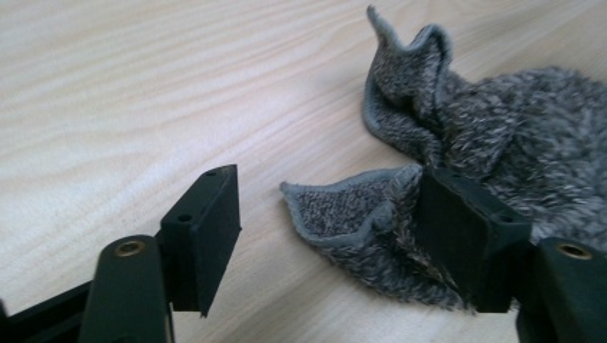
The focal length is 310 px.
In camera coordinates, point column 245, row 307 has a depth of 11.9 cm.
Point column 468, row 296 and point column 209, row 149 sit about 11.9 cm from each other.
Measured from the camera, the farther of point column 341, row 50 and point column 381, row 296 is point column 341, row 50.
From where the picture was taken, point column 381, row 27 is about 15.9 cm away.
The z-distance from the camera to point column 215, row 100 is 16.1 cm.
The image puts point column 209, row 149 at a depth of 14.7 cm.
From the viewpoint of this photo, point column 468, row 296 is 7.3 cm away.
